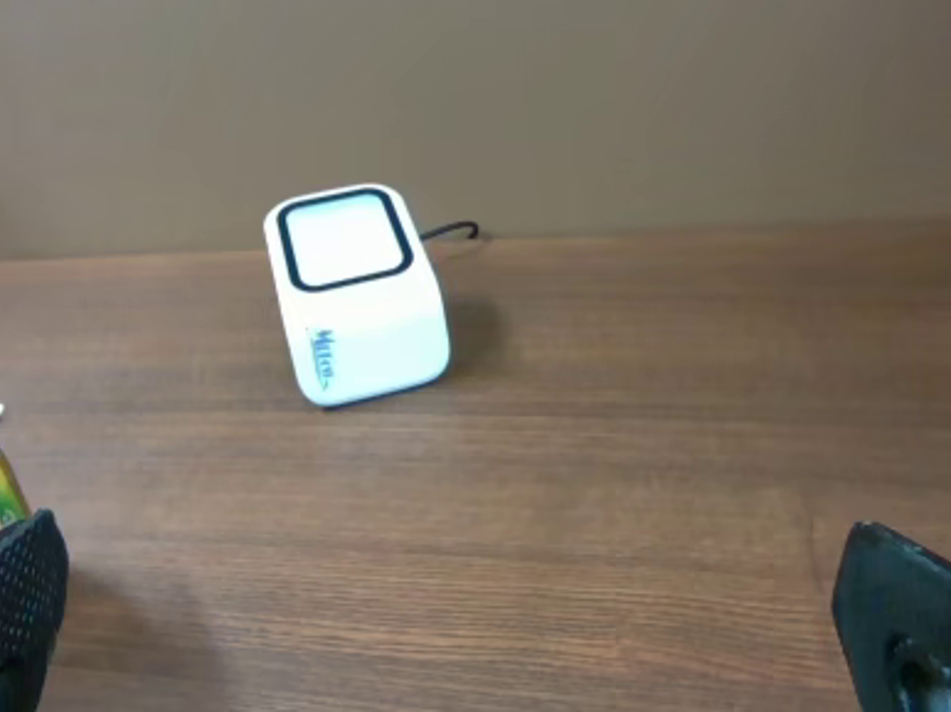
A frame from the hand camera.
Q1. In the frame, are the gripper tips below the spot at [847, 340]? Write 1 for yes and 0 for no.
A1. 1

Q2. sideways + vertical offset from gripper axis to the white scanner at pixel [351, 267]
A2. left by 6.0 cm, then down by 12.0 cm

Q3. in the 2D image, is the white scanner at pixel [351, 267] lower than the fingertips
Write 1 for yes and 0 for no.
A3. 0

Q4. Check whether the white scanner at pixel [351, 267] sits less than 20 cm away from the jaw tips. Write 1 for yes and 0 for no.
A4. 0

